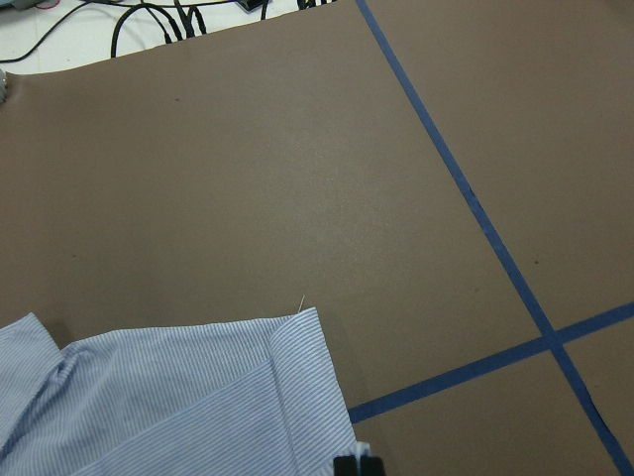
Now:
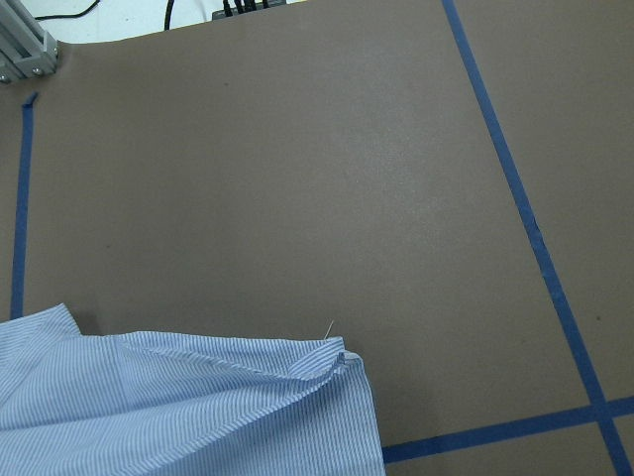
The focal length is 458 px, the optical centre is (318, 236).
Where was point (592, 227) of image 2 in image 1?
[519, 188]
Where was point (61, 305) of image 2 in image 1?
[30, 315]
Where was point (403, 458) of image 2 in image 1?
[385, 409]
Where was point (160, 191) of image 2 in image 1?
[122, 200]
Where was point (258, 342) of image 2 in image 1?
[234, 323]
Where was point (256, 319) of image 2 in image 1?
[229, 304]
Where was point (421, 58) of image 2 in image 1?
[353, 64]
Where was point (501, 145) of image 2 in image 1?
[432, 129]
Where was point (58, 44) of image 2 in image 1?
[7, 75]
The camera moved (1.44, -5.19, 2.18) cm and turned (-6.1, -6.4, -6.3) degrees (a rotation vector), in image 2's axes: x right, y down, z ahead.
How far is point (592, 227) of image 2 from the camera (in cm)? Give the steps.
Match in image 1: (519, 188)
Lens distortion: small
Without the rotation = (519, 188) rotated by (6.1, 6.4, 6.3) degrees = (594, 161)
Shift in y = 161 − 227 = -66 px
Pixels from centre = 161 − 236 = -75 px
Depth = (focal length × move down − pixels from centre × move ahead) ÷ shift = (458 × (-5.19) − (-75) × 2.18) ÷ (-66) = (-2377.02 − (-163.5)) ÷ (-66) = -2213.52 ÷ (-66) = 33.5 cm
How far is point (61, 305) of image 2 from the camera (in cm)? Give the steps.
Match in image 1: (30, 315)
Lens distortion: small
Without the rotation = (30, 315) rotated by (6.1, 6.4, 6.3) degrees = (95, 235)
Shift in y = 235 − 305 = -70 px
Pixels from centre = 235 − 236 = -1 px
Depth = (focal length × move down − pixels from centre × move ahead) ÷ shift = (458 × (-5.19) − (-1) × 2.18) ÷ (-70) = (-2377.02 − (-2.18)) ÷ (-70) = -2374.84 ÷ (-70) = 33.9 cm
